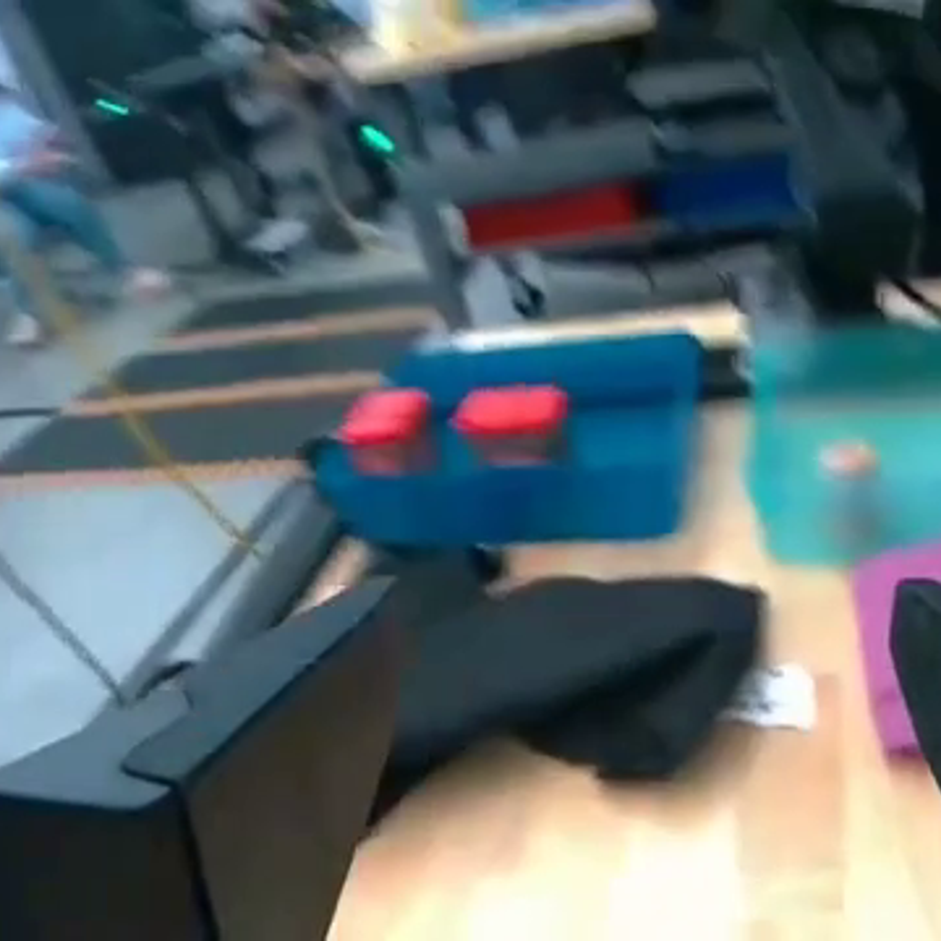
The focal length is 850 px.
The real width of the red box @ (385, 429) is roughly 0.059 metres.
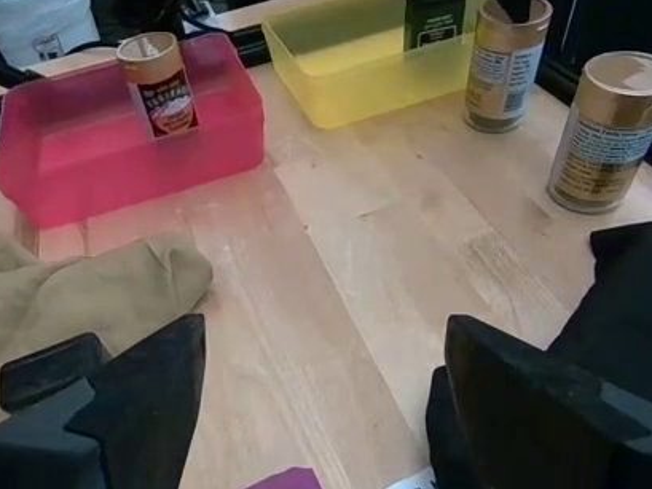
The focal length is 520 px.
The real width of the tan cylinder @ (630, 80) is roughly 0.060 metres.
